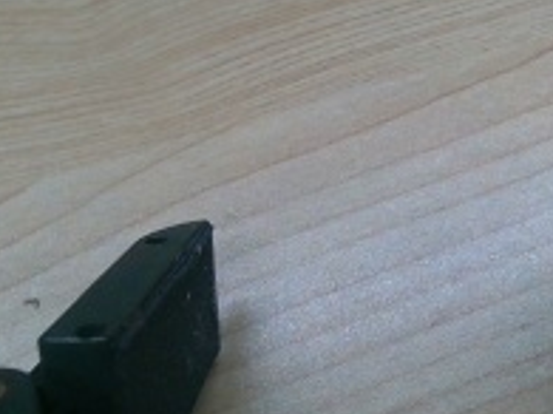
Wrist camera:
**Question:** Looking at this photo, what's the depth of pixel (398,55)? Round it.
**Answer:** Looks like 5 in.

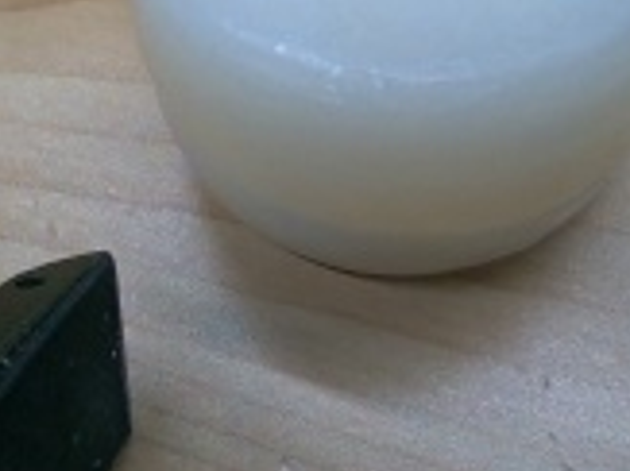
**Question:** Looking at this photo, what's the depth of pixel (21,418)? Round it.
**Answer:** Looks like 3 in.

